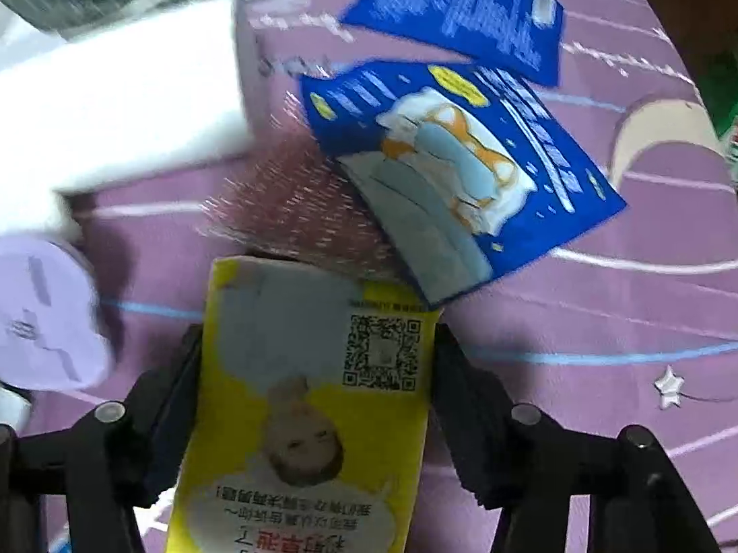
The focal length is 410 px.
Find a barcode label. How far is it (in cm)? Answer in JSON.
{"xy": [382, 344], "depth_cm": 10.9}
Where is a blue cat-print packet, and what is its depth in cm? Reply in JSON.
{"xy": [468, 175], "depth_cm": 14.1}
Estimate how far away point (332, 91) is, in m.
0.160
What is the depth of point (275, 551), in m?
0.085
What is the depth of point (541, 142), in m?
0.156
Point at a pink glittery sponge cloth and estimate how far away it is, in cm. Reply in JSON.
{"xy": [292, 205], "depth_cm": 14.5}
